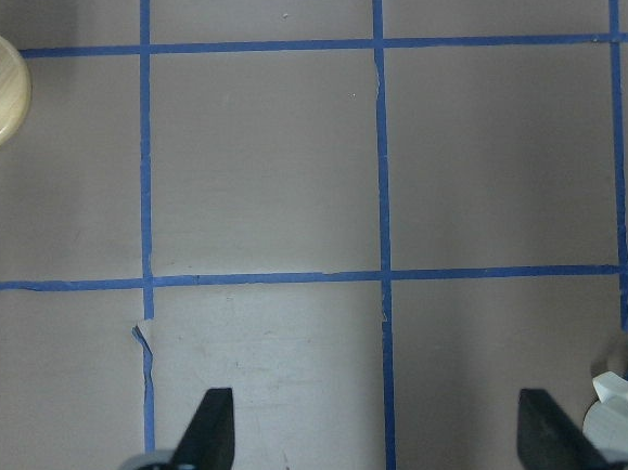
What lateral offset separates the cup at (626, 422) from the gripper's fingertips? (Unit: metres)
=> About 0.241 meters to the right, I think.
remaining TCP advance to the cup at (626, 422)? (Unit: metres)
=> Approx. 0.264 meters.
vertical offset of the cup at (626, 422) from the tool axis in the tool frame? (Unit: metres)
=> Shift 0.147 meters down to line up.
